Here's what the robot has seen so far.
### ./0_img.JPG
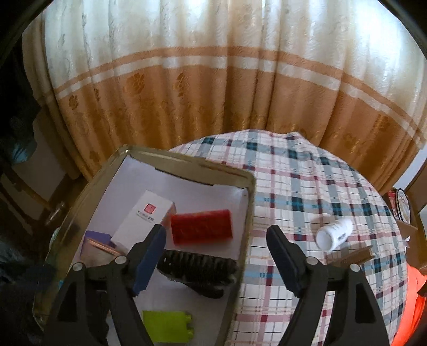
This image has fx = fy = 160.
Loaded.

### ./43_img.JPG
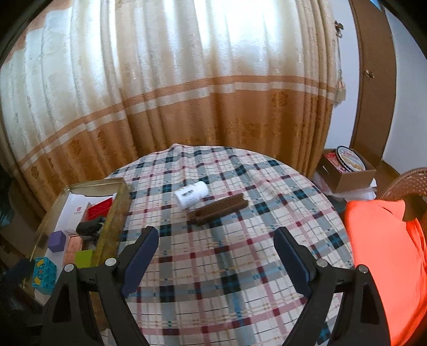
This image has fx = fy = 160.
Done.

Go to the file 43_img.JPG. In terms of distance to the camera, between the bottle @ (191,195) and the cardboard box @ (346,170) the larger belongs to the cardboard box.
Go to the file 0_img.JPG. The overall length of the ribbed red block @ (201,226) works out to 6 cm.
